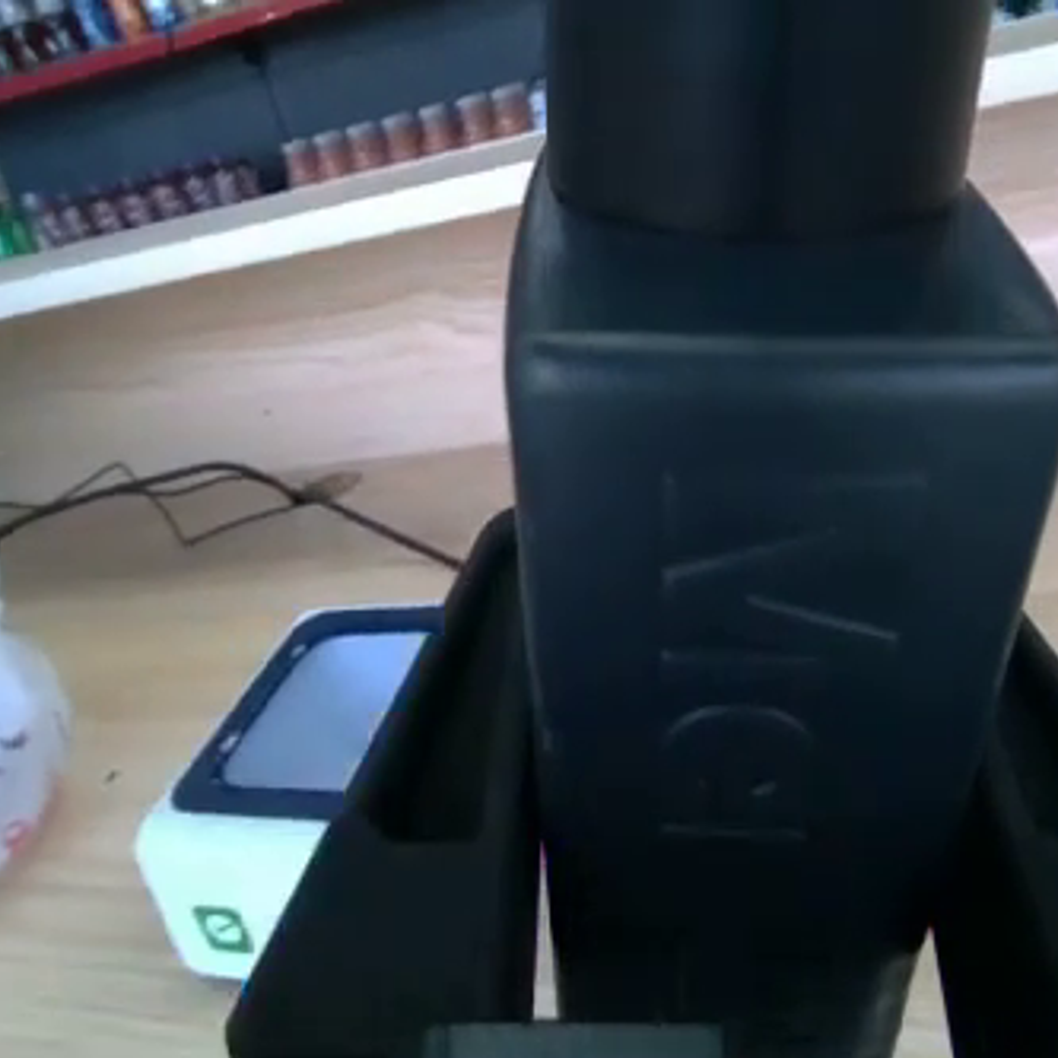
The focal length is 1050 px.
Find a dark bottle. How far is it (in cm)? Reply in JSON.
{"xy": [792, 347], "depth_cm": 6.0}
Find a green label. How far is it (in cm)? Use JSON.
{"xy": [220, 922], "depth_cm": 30.3}
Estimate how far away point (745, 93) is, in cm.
6.3
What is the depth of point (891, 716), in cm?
7.5
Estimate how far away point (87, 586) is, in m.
0.636
